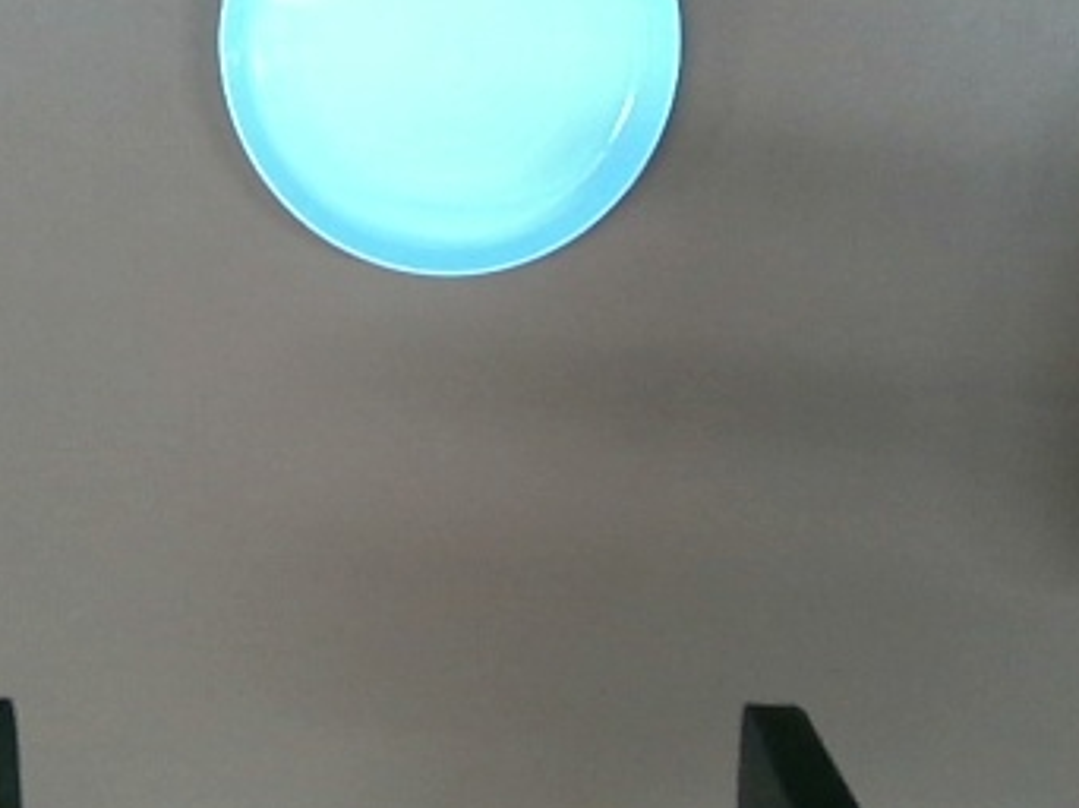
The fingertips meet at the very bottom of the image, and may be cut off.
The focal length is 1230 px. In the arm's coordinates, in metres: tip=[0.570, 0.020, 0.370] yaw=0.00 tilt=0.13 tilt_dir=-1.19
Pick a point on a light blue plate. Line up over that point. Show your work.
Light blue plate: pixel (446, 42)
Where the gripper would land: (388, 277)
Offset right in the picture ≈ 0.027 m
Offset up in the picture ≈ 0.098 m
Picture right, in the arm's axes = (cos(yaw), sin(yaw)) = (cos(0.00), sin(0.00)) = (1.000, 0.000)
Picture up, in the arm's axes = (-sin(yaw), cos(yaw)) = (0.000, 1.000)
Move = offset right × picture right + offset up × picture up = 0.027 × (1.000, 0.000) + 0.098 × (0.000, 1.000) = (0.027, 0.098) m
Target = tip + move = (0.570, 0.020) + (0.027, 0.098) = (0.597, 0.118) m
Distance to move = √(0.027² + 0.098²) = 0.102 m
Lined up before the move (within 0.02 m)? 0.102 ≥ 0.02, so no
